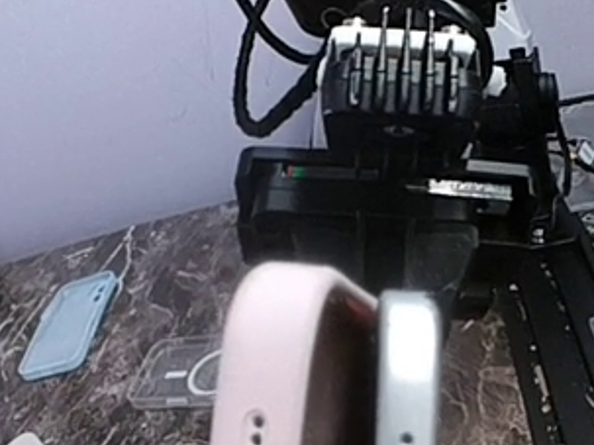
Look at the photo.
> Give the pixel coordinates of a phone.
(400,426)
